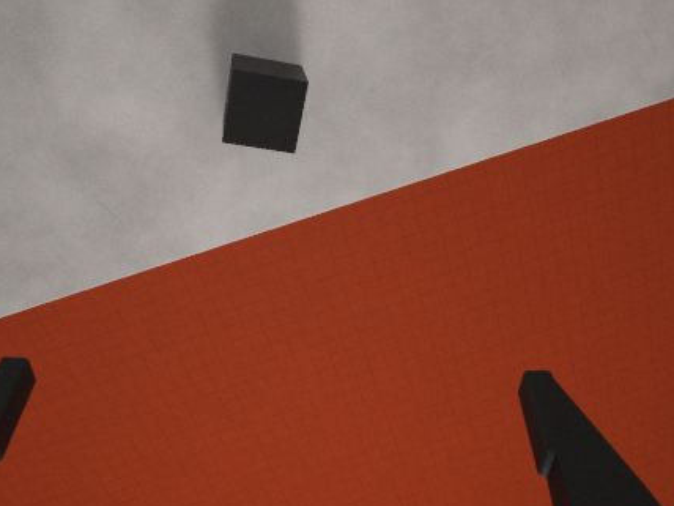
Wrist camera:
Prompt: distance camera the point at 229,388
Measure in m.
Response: 1.304 m.

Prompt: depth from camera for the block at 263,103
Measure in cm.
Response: 29.3 cm.

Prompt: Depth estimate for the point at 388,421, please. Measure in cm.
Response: 139.4 cm.

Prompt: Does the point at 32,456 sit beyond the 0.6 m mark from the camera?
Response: Yep.

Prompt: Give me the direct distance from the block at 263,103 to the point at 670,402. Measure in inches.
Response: 56.5 in.

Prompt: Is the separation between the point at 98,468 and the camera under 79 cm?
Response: Nope.

